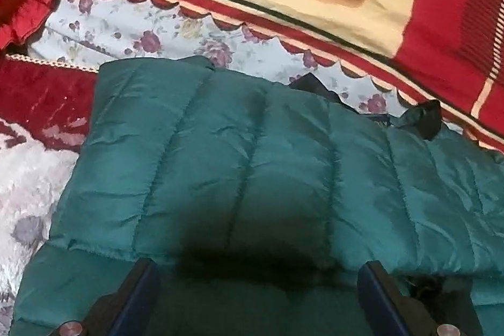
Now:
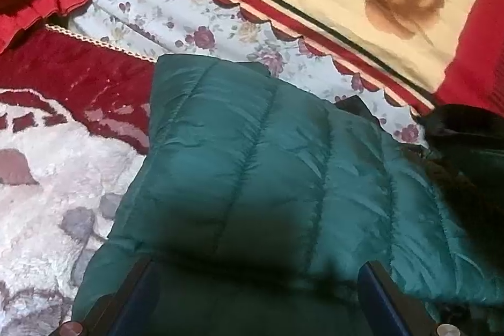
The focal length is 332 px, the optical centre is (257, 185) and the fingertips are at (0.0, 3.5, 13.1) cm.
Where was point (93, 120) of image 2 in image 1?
[50, 136]
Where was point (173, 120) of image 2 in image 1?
[99, 122]
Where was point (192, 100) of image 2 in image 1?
[118, 100]
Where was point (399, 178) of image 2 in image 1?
[346, 147]
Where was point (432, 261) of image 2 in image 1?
[383, 231]
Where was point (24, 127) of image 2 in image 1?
out of view
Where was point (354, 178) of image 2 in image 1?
[286, 152]
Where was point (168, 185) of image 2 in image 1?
[94, 184]
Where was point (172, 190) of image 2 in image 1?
[97, 187]
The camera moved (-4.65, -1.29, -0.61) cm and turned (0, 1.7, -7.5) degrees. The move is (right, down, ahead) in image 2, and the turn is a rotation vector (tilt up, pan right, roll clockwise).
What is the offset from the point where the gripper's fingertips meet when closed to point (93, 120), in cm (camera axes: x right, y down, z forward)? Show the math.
Same point in image 1: (50, 136)
Lens distortion: too large to triangulate
Depth ≈ 25.1 cm
Right of the camera ≈ -13.8 cm
Down from the camera ≈ -5.5 cm
From the fingertips = (right, down, depth) − fingertips = (-13.8, -5.5, 25.1) − (0.0, 3.5, 13.1) = (-13.8, -9.0, 12.0) cm
Would the fingertips close on that exact spot? no
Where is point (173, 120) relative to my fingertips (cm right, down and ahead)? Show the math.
Same point in image 1: (99, 122)
Lens distortion: too large to triangulate
Depth ≈ 18.9 cm
Right of the camera ≈ -5.0 cm
Down from the camera ≈ -3.8 cm
From the fingertips = (right, down, depth) − fingertips = (-5.0, -3.8, 18.9) − (0.0, 3.5, 13.1) = (-5.0, -7.3, 5.8) cm
Would the fingertips close on that exact spot? no
